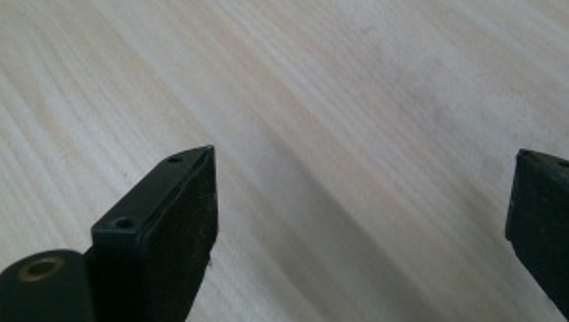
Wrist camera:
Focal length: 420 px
(1) Which of the surface at [24, 276] and the surface at [334, 311] is at the greater distance from the camera?
Solution: the surface at [334, 311]
(2) Which of the surface at [122, 18] and the surface at [315, 141] is at the greater distance from the camera?
Solution: the surface at [122, 18]
(3) What distance is the surface at [384, 87] from the camera at? Give it in millimetres.
Solution: 126 mm
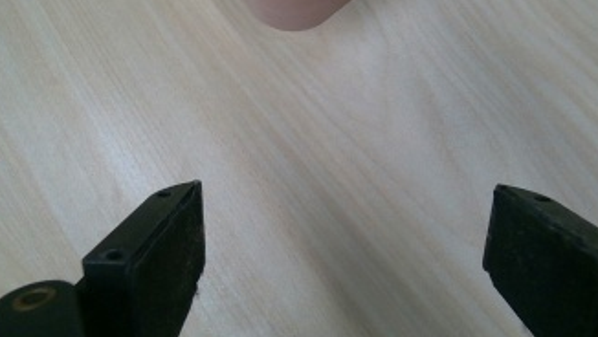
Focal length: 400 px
(4) Which of the surface at [169, 259] and the surface at [450, 240] is at the greater distance from the camera?
Solution: the surface at [450, 240]
(5) Which of the surface at [571, 262] and the surface at [389, 231] is at the greater distance from the camera?
Solution: the surface at [389, 231]
(6) What distance is the surface at [496, 268] from the camera at? Give it in millimetres.
Solution: 89 mm
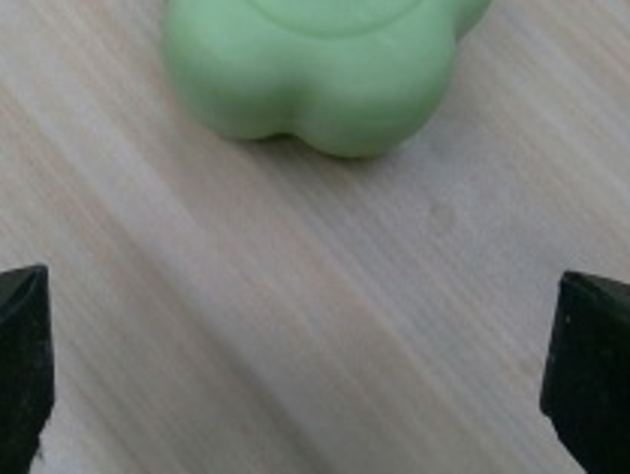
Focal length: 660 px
(7) Which of the surface at [330, 384] and the surface at [535, 4] is at the greater distance from the camera?
Solution: the surface at [535, 4]
(8) Which of the surface at [215, 243] and the surface at [577, 400] is at the greater distance from the camera?
Solution: the surface at [215, 243]
(9) What distance is the surface at [155, 206] from the camera at? Give it in millimetres.
Solution: 136 mm
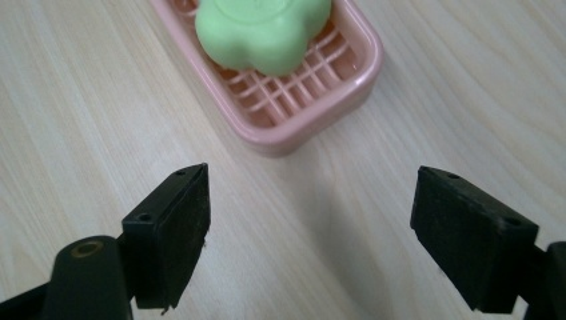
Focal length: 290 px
(10) Which of the surface at [315, 274] and the surface at [238, 26] is at the greater distance from the camera?
Solution: the surface at [315, 274]
(11) Which of the surface at [66, 298] and the surface at [47, 96] is at the greater distance from the camera?
Solution: the surface at [47, 96]
(12) What distance is the surface at [130, 148] from the camera at? Give it in millimetres.
Solution: 176 mm
